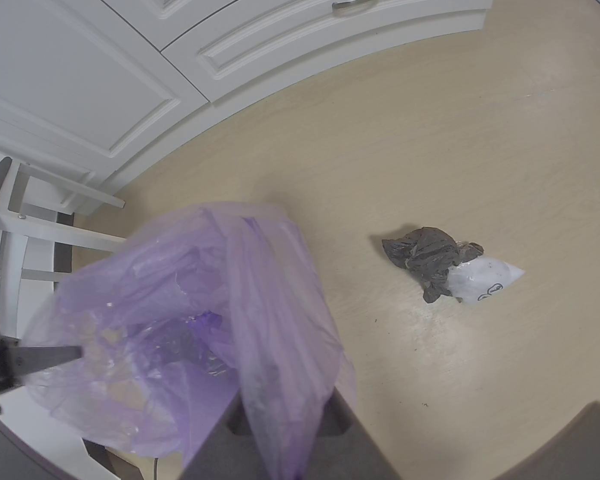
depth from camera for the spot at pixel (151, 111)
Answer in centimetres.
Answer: About 42.6 centimetres.
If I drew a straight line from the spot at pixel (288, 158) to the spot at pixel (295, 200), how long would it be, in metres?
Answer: 0.104 metres
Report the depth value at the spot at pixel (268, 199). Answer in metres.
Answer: The camera is 0.474 metres from the spot at pixel (268, 199).
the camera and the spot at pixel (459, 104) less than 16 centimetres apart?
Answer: no
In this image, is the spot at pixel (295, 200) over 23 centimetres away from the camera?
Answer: yes
